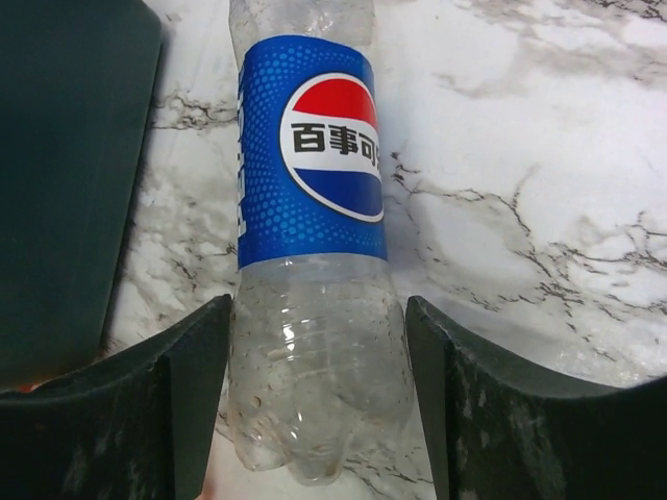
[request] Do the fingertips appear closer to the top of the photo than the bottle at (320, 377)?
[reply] yes
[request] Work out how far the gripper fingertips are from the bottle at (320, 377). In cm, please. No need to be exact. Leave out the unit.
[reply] 4
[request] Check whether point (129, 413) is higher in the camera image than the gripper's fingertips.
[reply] no
